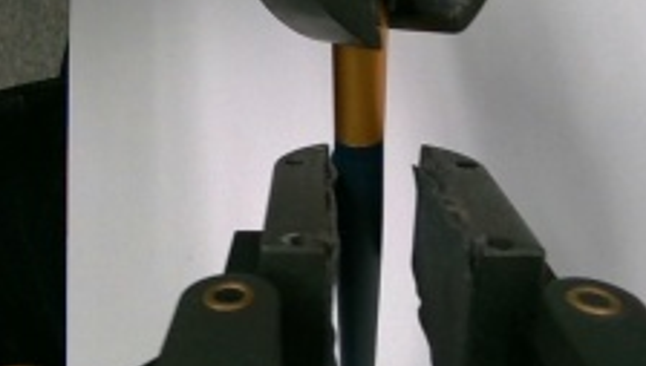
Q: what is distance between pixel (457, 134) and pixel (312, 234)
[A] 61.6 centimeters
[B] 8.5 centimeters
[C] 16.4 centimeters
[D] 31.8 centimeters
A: C
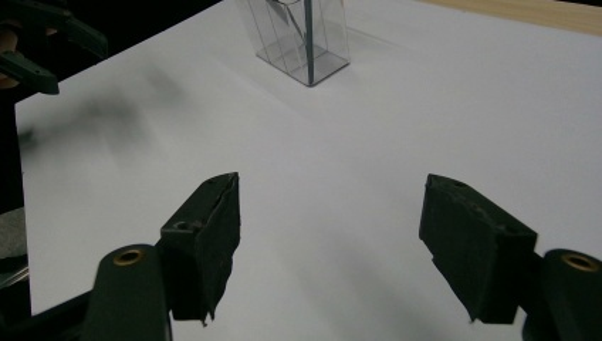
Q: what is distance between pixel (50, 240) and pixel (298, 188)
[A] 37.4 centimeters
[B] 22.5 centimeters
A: B
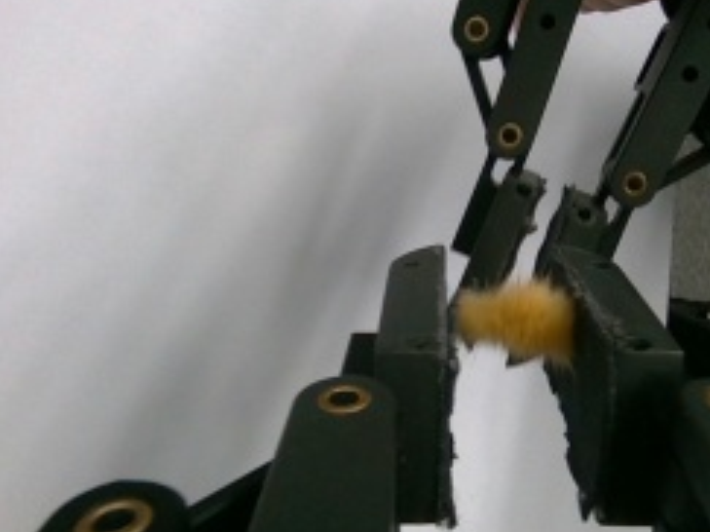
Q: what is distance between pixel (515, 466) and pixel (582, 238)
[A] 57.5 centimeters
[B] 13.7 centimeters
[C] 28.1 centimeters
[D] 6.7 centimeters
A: B
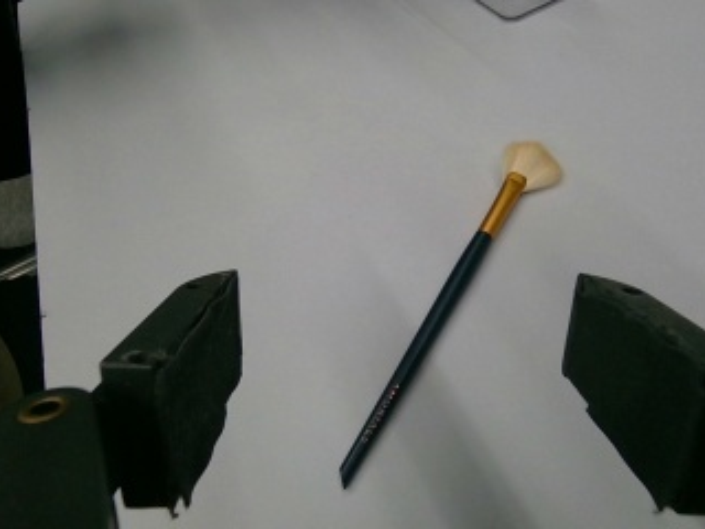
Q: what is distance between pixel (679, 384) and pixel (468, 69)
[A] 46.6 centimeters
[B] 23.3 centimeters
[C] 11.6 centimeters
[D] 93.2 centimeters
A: B
